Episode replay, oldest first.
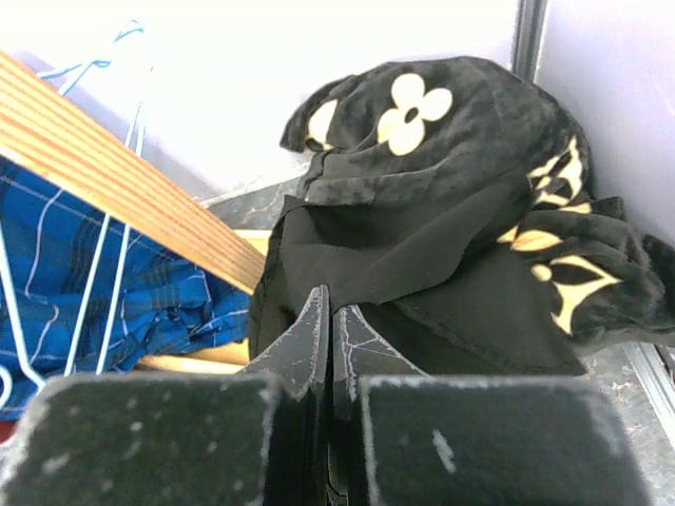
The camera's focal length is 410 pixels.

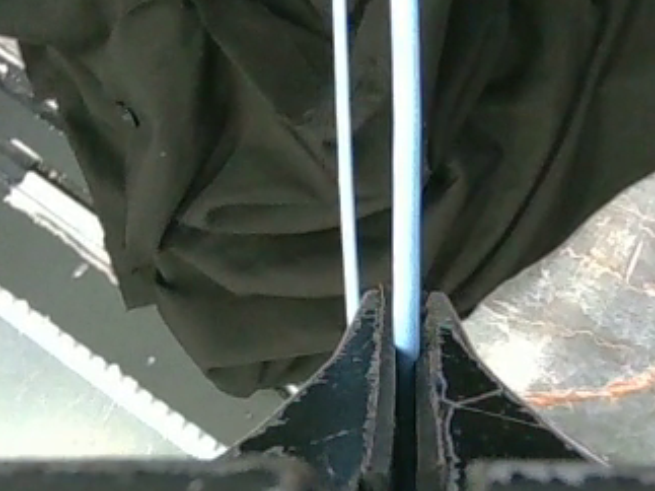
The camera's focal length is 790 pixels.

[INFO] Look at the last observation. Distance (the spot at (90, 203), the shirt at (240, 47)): 7.3 inches
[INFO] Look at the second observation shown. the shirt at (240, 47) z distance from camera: 11.9 inches
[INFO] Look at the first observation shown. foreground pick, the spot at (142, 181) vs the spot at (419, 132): The spot at (142, 181)
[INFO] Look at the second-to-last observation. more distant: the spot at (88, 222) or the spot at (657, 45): The spot at (88, 222)
